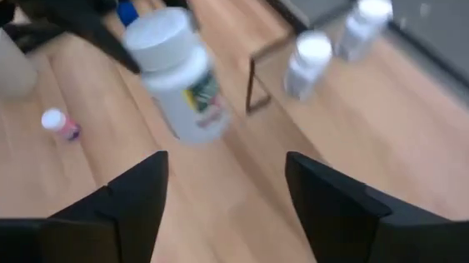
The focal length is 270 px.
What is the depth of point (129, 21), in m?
0.564
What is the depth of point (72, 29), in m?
0.155
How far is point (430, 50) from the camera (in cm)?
148.7
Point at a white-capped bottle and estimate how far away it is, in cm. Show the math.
Location: (311, 56)
Opposite edges: (293, 96), (321, 31)
Apparent size = sqrt((321 - 293)^2 + (96 - 31)^2) = 71 px
Real size: about 8.9 cm
Depth = focal length * real size / apparent size = 270 * 8.9 / 71 = 33.8 cm
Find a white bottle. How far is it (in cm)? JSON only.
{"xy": [162, 42], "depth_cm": 14.7}
